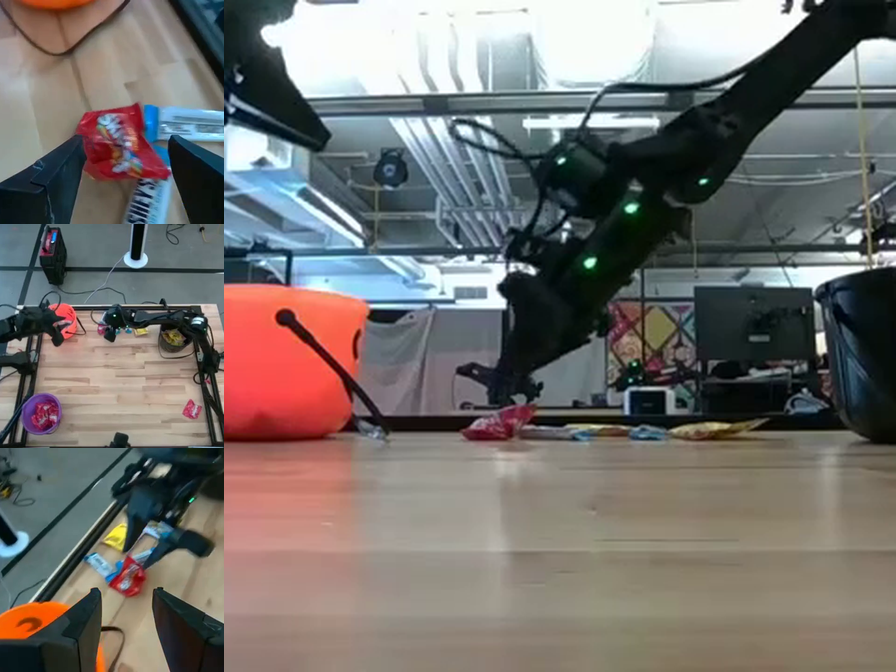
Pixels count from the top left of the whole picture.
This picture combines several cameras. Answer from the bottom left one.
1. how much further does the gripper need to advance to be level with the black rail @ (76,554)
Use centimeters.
About 34 cm.
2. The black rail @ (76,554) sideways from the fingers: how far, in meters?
0.09 m to the left.
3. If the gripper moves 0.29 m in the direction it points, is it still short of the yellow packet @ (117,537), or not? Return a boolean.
True
